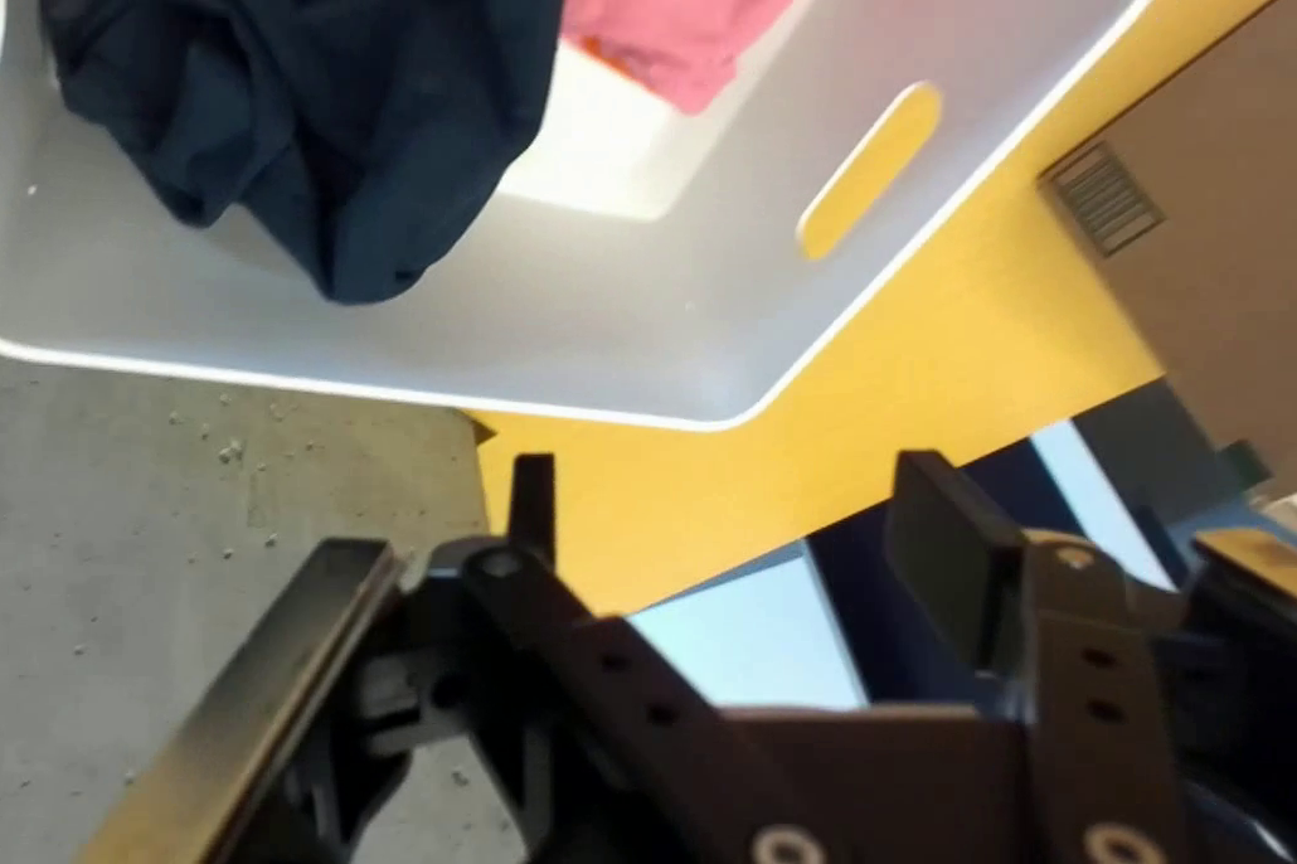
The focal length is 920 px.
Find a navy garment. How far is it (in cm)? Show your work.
Position in the image: (316, 87)
Edge pixels: (108, 130), (537, 130)
Size in pixels = 537 - 108 = 429 px
Physical size ~ 18.8 cm
Depth = focal length * physical size / size in pixels = 920 * 18.8 / 429 = 40.3 cm
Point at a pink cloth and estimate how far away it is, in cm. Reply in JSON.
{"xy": [669, 11], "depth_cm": 38.7}
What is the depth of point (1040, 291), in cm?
73.2
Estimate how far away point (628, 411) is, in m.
0.464
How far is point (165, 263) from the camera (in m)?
0.410
